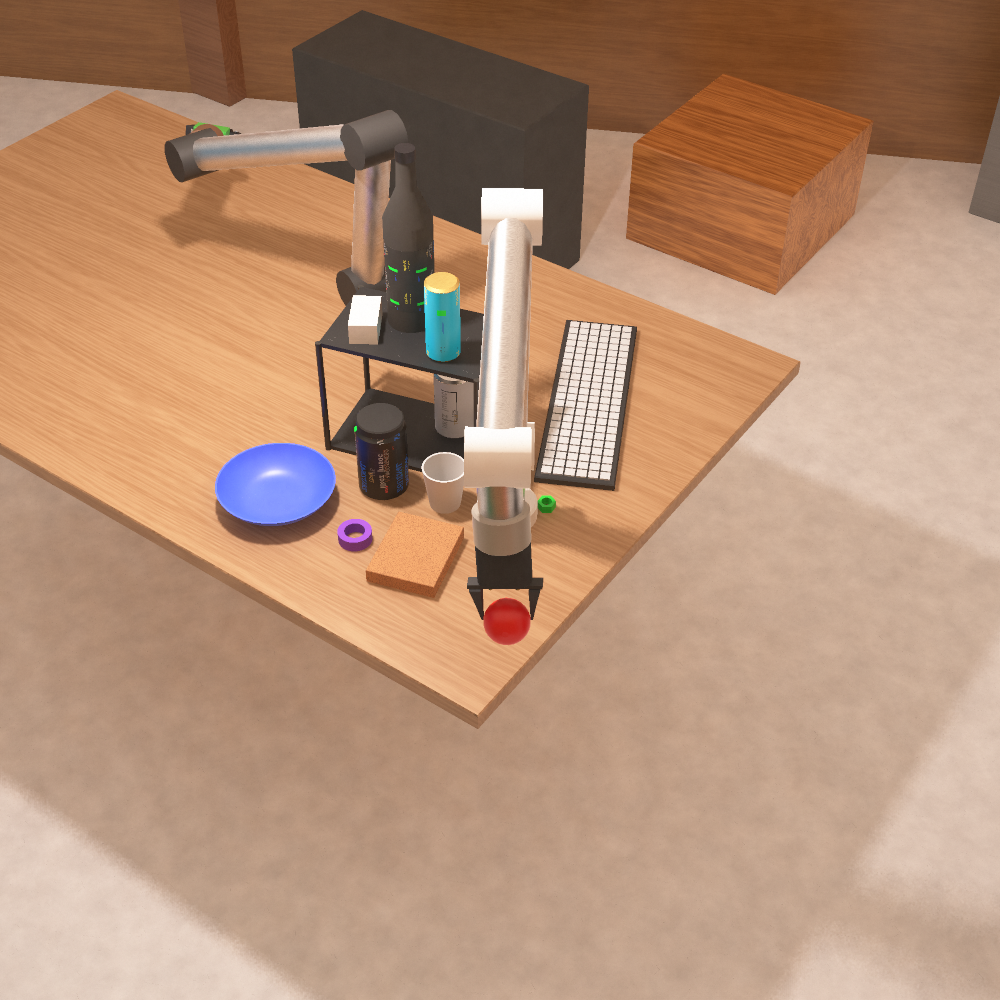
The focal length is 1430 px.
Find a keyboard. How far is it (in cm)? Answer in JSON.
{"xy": [587, 406], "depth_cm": 243.3}
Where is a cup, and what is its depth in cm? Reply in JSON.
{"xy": [444, 481], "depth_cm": 220.0}
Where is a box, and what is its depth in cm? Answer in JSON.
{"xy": [415, 554], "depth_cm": 215.7}
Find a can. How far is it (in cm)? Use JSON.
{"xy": [453, 406], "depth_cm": 232.6}
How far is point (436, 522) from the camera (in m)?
2.208
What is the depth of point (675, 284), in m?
4.069
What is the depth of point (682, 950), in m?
2.556
